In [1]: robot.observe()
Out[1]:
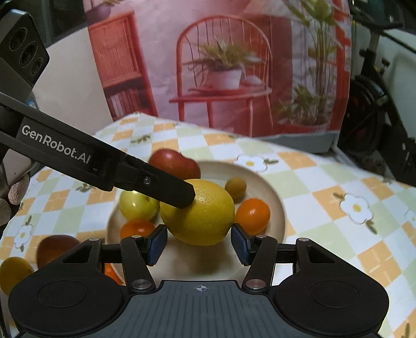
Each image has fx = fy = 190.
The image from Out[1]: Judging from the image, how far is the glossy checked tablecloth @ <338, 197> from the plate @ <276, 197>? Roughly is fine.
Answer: ~11 centimeters
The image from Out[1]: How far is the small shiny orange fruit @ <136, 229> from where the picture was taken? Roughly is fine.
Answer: ~18 centimeters
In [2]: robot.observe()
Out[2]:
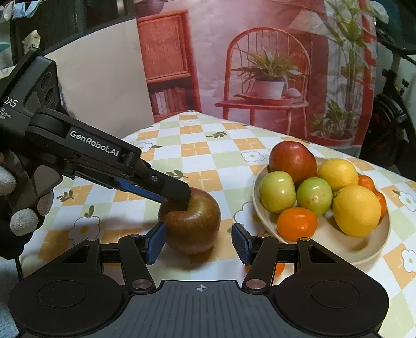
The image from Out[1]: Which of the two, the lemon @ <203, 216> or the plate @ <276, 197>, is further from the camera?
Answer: The plate
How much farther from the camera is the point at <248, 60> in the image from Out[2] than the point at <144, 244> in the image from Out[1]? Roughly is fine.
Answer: 58 centimeters
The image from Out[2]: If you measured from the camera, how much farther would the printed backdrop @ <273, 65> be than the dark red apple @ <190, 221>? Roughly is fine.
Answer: ~55 centimeters
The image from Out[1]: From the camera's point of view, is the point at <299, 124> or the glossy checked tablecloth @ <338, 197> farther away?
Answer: The point at <299, 124>
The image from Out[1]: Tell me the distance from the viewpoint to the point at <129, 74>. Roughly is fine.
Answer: ~68 centimeters
